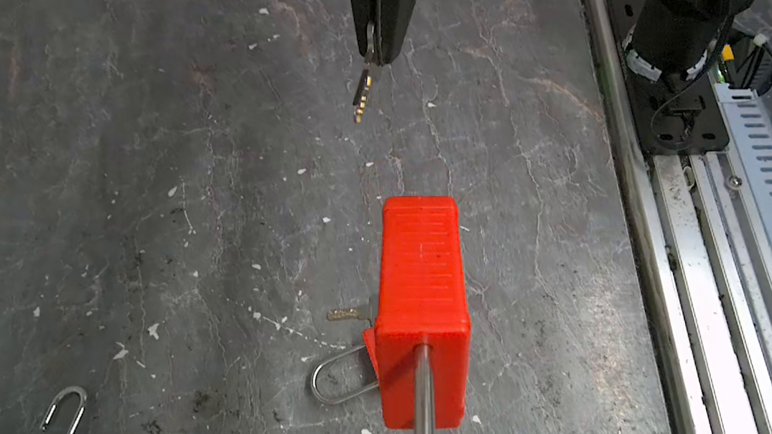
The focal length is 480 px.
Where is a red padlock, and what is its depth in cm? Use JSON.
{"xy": [421, 292], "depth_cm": 10.1}
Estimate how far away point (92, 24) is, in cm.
48.4
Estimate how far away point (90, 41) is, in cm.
47.3
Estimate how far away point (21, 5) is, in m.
0.499
